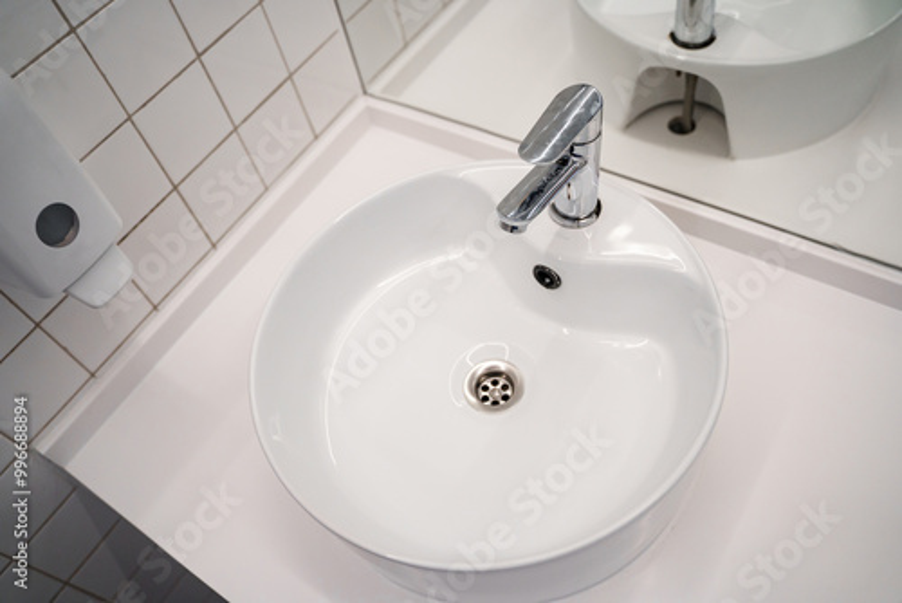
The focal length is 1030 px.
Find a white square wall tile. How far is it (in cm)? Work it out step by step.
Location: (71, 96)
Edge pixels: (46, 55), (98, 141)
Span in pixels = √((98 - 46)² + (141 - 55)²) = 100 px
Physical span ≈ 9.1 cm
Depth = focal length · physical span / span in pixels = 1030 · 9.1 / 100 = 93.7 cm
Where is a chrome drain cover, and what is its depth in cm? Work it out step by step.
Location: (493, 385)
Edge pixels: (464, 389), (522, 381)
Span in pixels = √((522 - 464)² + (389 - 381)²) = 59 px
Physical span ≈ 5.6 cm
Depth = focal length · physical span / span in pixels = 1030 · 5.6 / 59 = 97.8 cm
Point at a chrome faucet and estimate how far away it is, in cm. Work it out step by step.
Location: (560, 165)
Edge pixels: (522, 231), (589, 85)
Span in pixels = √((589 - 522)² + (231 - 85)²) = 161 px
Physical span ≈ 13.8 cm
Depth = focal length · physical span / span in pixels = 1030 · 13.8 / 161 = 88.3 cm
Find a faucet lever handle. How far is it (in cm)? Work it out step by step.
Location: (563, 125)
Edge pixels: (524, 159), (599, 92)
Span in pixels = √((599 - 524)² + (159 - 92)²) = 101 px
Physical span ≈ 8.4 cm
Depth = focal length · physical span / span in pixels = 1030 · 8.4 / 101 = 85.7 cm
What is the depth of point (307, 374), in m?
0.993
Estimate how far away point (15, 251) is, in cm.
84.2
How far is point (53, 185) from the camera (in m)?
0.857
